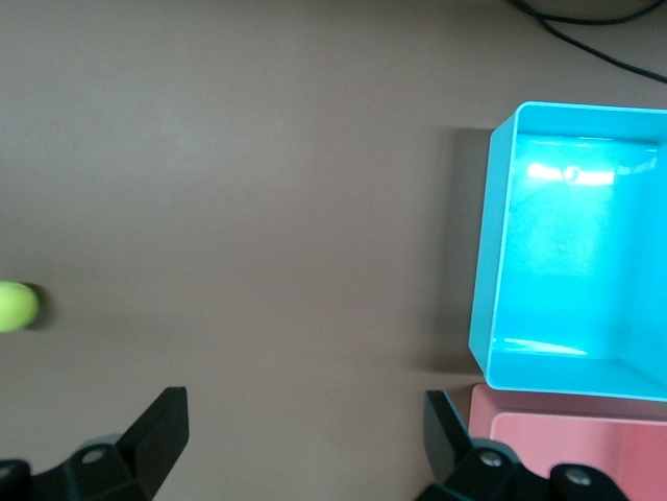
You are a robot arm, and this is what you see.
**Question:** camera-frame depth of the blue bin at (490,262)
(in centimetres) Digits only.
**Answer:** 48.6

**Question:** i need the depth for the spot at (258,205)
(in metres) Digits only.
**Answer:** 0.541

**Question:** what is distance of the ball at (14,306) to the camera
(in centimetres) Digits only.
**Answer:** 51.9

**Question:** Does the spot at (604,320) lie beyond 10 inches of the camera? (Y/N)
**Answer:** Y

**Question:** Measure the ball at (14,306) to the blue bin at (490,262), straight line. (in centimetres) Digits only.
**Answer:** 60.9

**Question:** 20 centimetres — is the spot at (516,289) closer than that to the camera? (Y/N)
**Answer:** N

